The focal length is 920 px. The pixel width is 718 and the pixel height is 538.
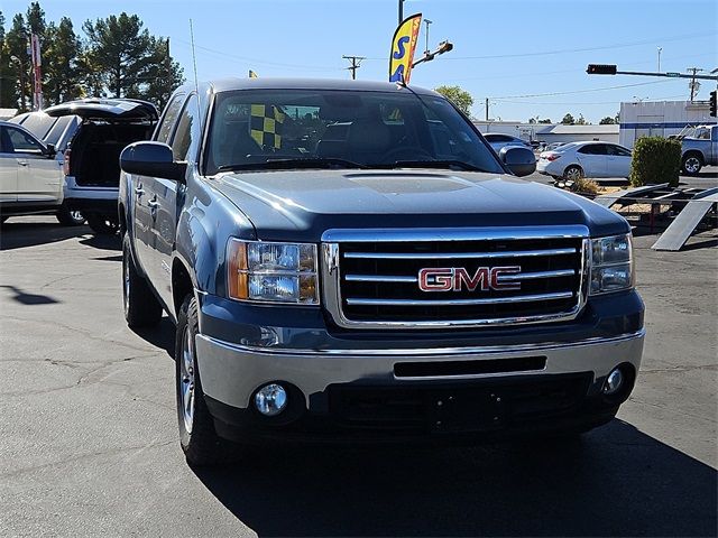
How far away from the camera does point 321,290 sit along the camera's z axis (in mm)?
3604

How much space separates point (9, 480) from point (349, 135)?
2.48 m

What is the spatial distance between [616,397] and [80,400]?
3124 mm

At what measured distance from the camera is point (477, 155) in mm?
5332

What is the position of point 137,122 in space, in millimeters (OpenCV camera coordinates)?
(-3451, -2280, 14281)

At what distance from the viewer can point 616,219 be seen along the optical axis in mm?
4090

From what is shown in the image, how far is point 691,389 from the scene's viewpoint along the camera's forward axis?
586cm

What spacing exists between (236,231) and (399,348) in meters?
0.82

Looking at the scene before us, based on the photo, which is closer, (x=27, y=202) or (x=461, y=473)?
(x=461, y=473)

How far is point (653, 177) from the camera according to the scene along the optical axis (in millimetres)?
20906

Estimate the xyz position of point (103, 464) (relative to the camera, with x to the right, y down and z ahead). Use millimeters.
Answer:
(-1217, 933, 4371)

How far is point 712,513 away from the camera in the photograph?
3.86 metres

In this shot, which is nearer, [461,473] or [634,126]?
[461,473]

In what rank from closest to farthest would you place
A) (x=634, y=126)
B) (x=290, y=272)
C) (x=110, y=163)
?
(x=290, y=272)
(x=110, y=163)
(x=634, y=126)

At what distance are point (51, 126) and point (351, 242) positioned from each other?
14.7 m

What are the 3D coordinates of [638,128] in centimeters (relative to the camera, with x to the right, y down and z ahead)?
(1443, -726, 4725)

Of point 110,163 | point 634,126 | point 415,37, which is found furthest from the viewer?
point 634,126

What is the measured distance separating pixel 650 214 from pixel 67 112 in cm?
1016

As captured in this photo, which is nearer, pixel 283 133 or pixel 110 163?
pixel 283 133

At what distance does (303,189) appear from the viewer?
406 cm

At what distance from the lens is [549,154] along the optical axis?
2994cm

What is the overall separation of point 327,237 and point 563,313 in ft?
3.48

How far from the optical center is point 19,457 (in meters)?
4.45
